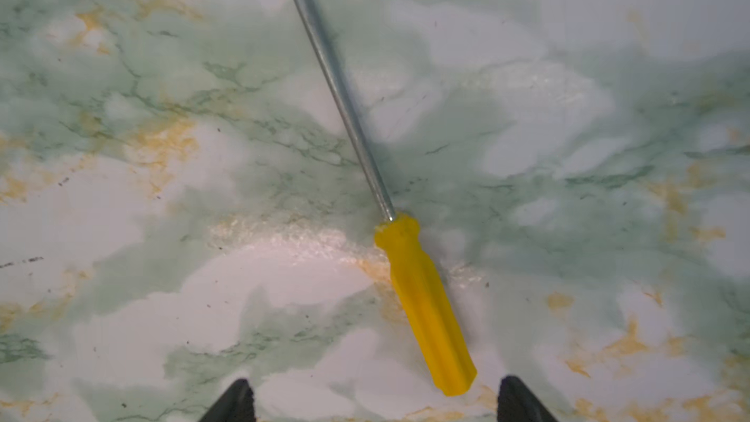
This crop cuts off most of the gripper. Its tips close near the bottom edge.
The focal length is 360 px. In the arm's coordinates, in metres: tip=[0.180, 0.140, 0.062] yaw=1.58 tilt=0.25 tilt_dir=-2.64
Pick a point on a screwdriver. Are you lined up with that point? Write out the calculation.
Screwdriver: pixel (417, 284)
Where the gripper would land: (370, 297)
Gap right in the picture ≈ 0.018 m
Gap up in the picture ≈ 0.014 m
Picture right, in the arm's axes = (cos(yaw), sin(yaw)) = (cos(1.58), sin(1.58)) = (-0.009, 1.000)
Picture up, in the arm's axes = (-sin(yaw), cos(yaw)) = (-1.000, -0.009)
Move = gap right * picture right + gap up * picture up = 0.018 * (-0.009, 1.000) + 0.014 * (-1.000, -0.009) = (-0.014, 0.018) m
New position = tip + move = (0.180, 0.140) + (-0.014, 0.018) = (0.166, 0.158) m
Length of the move = sqrt((-0.014)^2 + 0.018^2) = 0.023 m
Lined up (within 0.02 m)? 0.023 >= 0.02, so no
